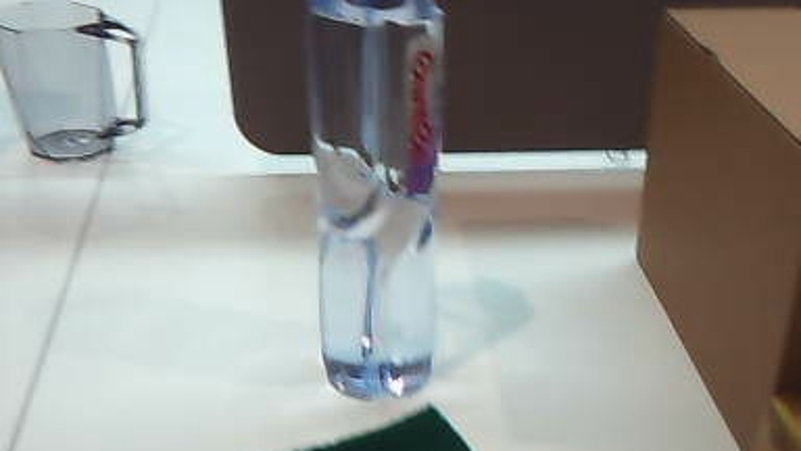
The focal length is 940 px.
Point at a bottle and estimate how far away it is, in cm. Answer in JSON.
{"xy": [372, 30], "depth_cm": 41.8}
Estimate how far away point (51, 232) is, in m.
0.657
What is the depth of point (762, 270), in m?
0.469
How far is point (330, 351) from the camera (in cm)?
52.9
